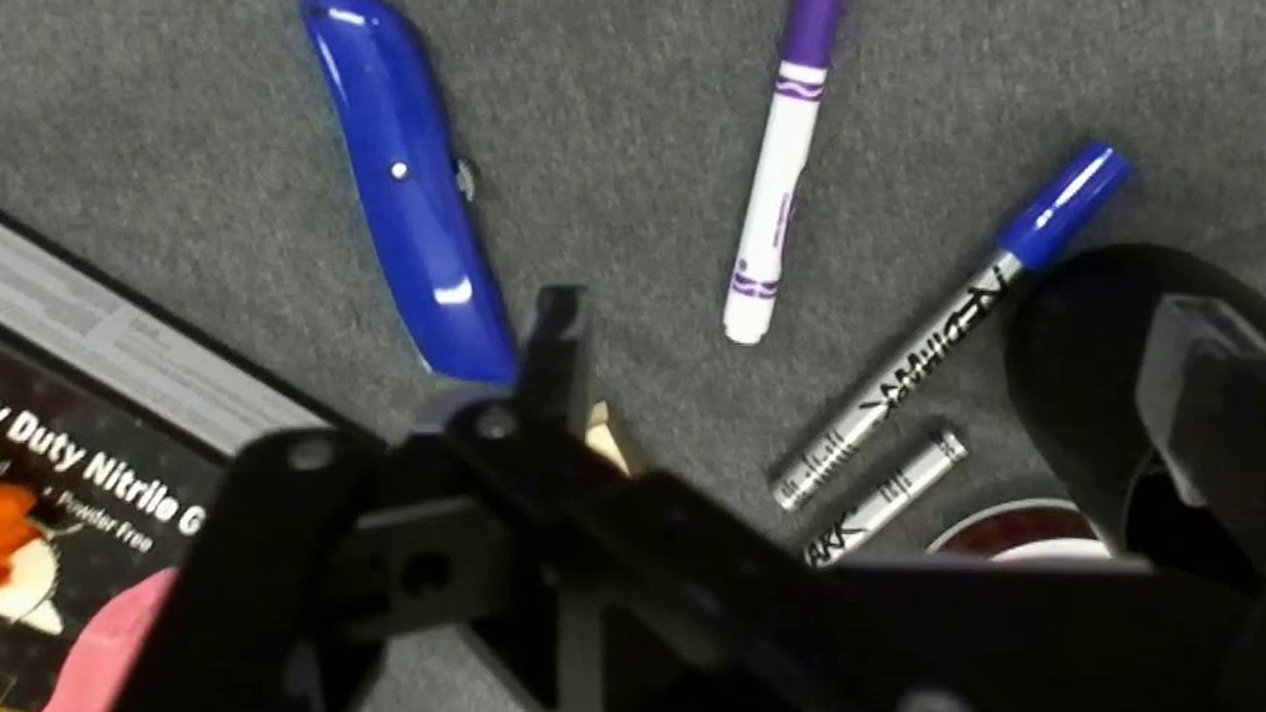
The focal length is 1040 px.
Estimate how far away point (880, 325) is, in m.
0.357
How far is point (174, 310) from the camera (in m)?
0.345
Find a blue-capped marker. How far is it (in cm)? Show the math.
Location: (1066, 202)
Edges: (776, 501), (1118, 153)
Apparent size = sqrt((1118 - 776)^2 + (501 - 153)^2) = 488 px
True size ≈ 16.4 cm
Depth = focal length * true size / apparent size = 1040 * 16.4 / 488 = 35.0 cm
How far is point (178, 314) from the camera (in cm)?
34.5
